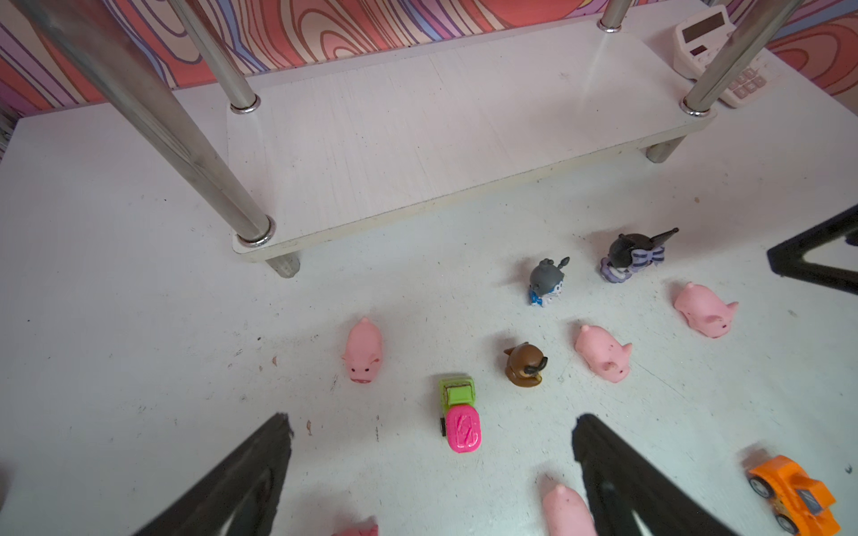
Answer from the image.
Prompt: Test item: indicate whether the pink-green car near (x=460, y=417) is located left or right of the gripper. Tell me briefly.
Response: My answer: right.

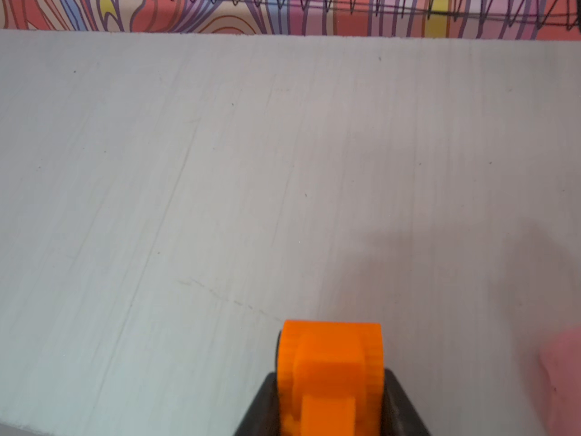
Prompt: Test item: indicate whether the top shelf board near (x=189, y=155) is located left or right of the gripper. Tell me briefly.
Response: My answer: left.

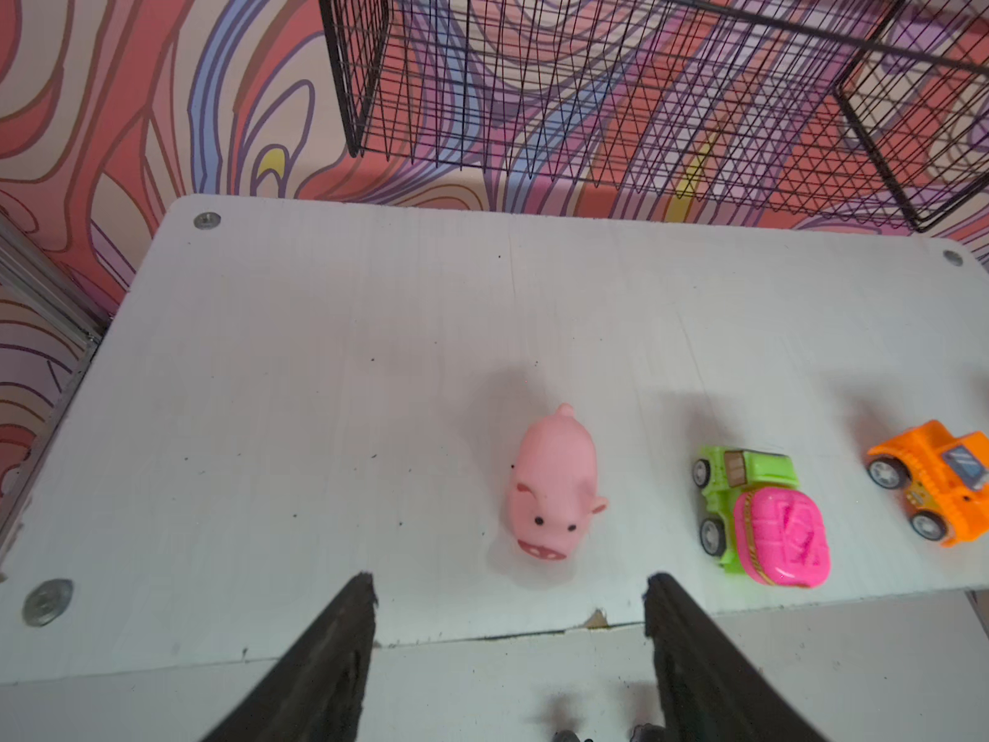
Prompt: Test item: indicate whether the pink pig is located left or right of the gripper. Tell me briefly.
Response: My answer: right.

